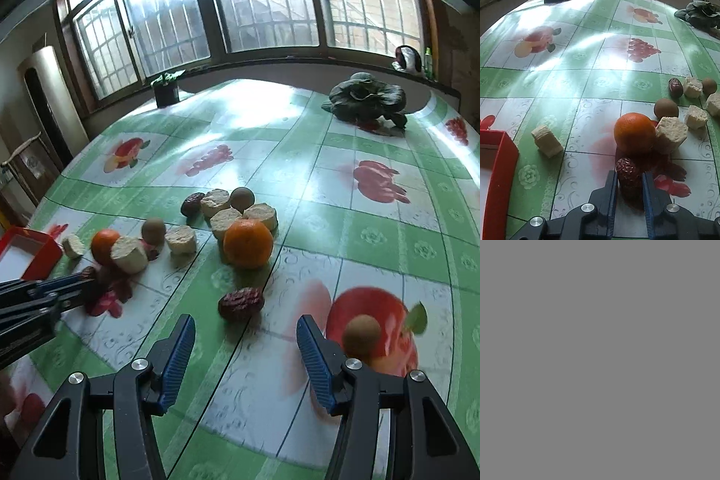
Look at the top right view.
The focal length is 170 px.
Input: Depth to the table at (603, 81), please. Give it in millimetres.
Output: Maybe 209mm.
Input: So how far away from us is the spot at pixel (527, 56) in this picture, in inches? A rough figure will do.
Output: It's about 10in away.
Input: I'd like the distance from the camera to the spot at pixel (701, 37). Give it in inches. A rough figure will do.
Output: Looks like 13in.
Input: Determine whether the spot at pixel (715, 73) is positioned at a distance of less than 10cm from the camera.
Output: No.
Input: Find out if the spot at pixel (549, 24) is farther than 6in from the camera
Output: Yes.
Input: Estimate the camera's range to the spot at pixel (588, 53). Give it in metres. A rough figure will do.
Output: Depth: 0.26m.
